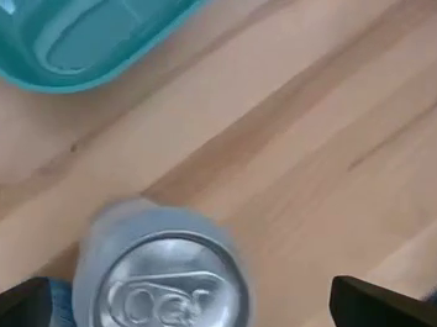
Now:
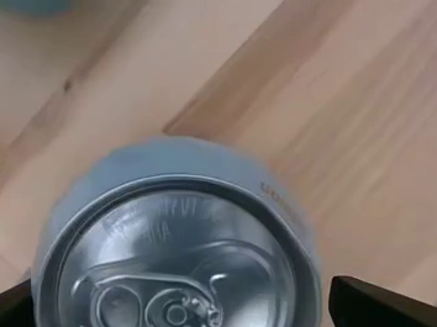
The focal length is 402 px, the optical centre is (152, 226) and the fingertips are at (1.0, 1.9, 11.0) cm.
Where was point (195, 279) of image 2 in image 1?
[186, 292]
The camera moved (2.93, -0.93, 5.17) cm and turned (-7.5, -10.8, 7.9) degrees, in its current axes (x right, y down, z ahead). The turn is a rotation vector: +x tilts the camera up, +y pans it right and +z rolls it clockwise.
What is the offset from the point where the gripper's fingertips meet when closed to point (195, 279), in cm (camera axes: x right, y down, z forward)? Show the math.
Same point in image 1: (186, 292)
Lens distortion: small
Corrected for the turn = (186, 292) rotated by (7.5, 10.8, -7.9) degrees = (269, 229)
Disparity in x = 269 − 195 = 74 px
Pixels from centre = 269 − 152 = 117 px
Depth = (focal length × move right − pixels from centre × move ahead) / disparity = (402 × 2.93 − 117 × 5.17) / 74 = (1177.86 − 604.89) / 74 = 572.97 / 74 = 7.7 cm
Right of the camera = (x − centre x) × depth / focal length = (195 − 152) × 7.7 / 402 = 0.8 cm
Down from the camera = (y − centre y) × depth / focal length = (279 − 226) × 7.7 / 402 = 1.0 cm
Offset = (right, down, depth) − fingertips = (0.8, 1.0, 7.7) − (1.0, 1.9, 11.0) = (-0.2, -0.9, -3.3) cm
Between the fingers? no
